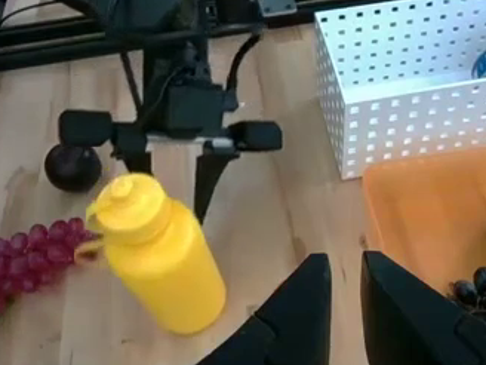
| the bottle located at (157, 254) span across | 7.0 cm. |
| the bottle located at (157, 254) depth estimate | 34.3 cm. |
